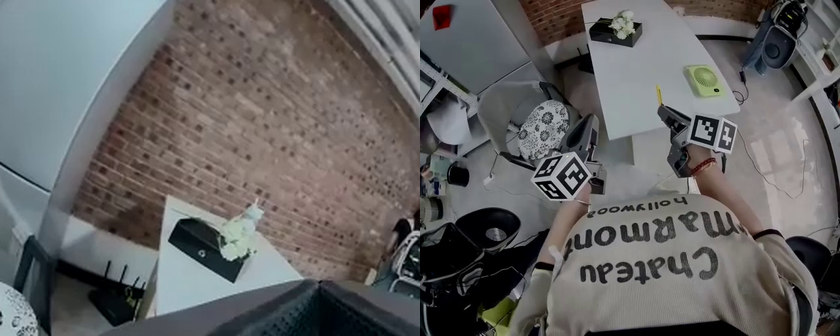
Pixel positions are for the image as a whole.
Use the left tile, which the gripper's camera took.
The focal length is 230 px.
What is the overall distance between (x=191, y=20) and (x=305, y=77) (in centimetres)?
86.0

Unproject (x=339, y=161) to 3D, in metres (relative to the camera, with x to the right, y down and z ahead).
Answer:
(1.048, -0.061, 1.662)

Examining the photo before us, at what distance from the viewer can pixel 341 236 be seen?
1785mm

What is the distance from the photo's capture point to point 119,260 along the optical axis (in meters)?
1.432

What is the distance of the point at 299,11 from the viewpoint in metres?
1.404

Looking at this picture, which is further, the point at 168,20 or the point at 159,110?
the point at 159,110

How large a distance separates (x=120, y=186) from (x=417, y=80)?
8.138ft

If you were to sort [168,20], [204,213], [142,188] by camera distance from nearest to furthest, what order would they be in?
[168,20] → [204,213] → [142,188]

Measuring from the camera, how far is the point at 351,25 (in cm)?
146.0

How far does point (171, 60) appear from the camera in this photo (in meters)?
1.349

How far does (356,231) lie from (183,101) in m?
1.885

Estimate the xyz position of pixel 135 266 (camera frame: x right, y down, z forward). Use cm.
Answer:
(-49.0, 59.2, 145.5)

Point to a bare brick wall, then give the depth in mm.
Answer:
(267, 89), 1469 mm

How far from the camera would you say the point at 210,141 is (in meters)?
1.462

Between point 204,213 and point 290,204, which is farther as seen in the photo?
point 290,204

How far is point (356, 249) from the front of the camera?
185.3 cm

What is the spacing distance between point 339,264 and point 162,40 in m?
2.286

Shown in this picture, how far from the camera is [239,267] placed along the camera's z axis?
63.1 centimetres
